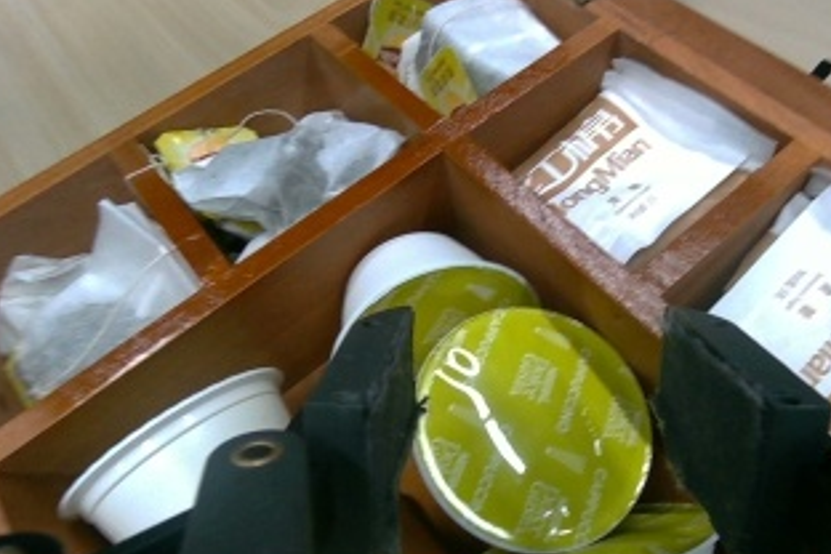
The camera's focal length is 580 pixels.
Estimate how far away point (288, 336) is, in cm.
14.8
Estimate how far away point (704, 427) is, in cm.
8.0
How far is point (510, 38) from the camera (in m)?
0.168
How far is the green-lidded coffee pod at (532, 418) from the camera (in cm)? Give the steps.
Real size ≈ 5.1 cm
Edge pixels: (532, 307), (532, 552)
Size in pixels = 552 − 307 = 245 px
Depth = focal length × real size ÷ size in pixels = 580 × 5.1 ÷ 245 = 12.1 cm
